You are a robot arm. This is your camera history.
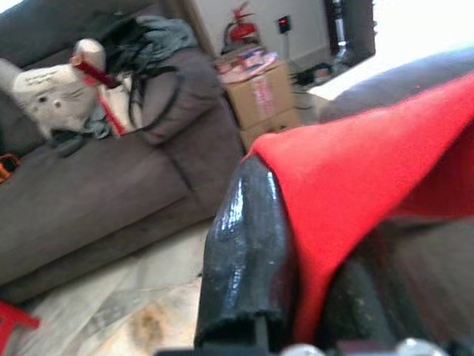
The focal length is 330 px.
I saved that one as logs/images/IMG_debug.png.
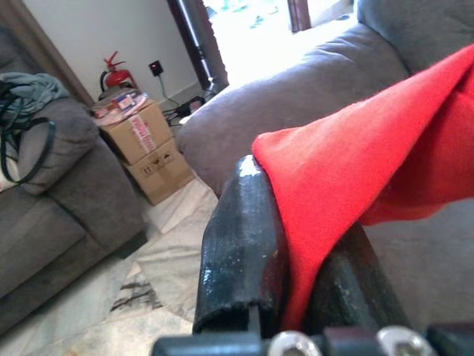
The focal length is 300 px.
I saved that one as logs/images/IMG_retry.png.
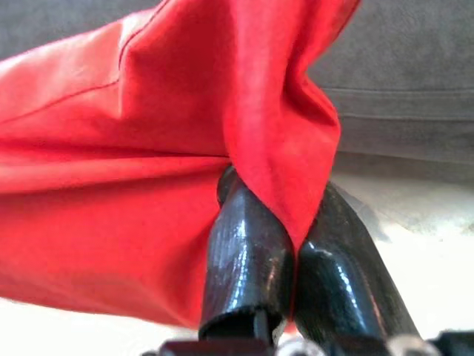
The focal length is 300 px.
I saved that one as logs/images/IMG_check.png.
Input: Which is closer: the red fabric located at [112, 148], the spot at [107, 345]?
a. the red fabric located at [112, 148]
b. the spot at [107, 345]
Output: a
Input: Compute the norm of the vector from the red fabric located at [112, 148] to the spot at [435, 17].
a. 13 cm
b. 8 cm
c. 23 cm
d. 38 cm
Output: d
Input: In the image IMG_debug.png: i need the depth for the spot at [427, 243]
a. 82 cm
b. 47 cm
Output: b
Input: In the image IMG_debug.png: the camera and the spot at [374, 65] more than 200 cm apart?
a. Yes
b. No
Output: b
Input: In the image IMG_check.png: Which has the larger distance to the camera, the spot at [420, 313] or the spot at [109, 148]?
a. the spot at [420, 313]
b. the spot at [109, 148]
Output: a
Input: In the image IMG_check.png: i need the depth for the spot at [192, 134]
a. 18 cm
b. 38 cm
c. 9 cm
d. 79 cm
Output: c
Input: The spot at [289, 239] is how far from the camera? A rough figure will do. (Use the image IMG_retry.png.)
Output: 6 cm
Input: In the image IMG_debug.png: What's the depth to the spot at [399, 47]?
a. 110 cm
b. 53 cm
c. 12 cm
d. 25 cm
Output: a
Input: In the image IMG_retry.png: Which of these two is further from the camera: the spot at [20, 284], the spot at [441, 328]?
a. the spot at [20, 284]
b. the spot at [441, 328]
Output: a
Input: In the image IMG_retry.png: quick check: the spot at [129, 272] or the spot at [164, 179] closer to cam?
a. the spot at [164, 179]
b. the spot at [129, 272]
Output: b
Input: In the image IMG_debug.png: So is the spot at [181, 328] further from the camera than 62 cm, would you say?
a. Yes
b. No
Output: a
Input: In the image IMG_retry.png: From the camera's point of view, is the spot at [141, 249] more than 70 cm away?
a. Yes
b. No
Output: a
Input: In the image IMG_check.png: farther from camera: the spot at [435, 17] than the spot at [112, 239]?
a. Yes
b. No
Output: a
